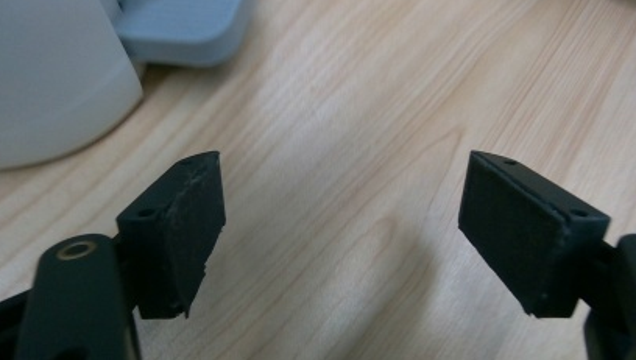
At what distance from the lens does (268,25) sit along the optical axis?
0.507ft

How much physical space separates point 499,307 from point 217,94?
12.9 cm

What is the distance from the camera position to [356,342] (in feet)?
0.336

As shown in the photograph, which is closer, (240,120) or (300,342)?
(300,342)

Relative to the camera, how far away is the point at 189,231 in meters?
0.077

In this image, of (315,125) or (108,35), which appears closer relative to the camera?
(108,35)

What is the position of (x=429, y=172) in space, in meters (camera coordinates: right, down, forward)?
(0.042, -0.003, 0.129)

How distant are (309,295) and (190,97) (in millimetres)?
90

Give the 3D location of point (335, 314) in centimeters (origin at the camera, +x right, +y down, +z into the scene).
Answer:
(0.6, 4.2, 10.6)

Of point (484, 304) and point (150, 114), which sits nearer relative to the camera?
point (484, 304)

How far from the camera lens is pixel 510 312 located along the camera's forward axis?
0.355ft

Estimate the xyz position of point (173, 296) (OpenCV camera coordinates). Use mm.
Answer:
(-30, 25, 71)

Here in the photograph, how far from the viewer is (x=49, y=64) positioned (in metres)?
0.092

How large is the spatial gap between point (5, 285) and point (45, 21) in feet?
0.261

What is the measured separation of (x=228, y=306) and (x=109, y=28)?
9.1cm

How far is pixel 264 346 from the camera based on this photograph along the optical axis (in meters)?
0.100

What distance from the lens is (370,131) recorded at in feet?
0.441

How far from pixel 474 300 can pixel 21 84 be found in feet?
0.486

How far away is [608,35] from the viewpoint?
16.7 cm

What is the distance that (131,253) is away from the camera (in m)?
0.067

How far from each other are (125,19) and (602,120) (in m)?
0.189
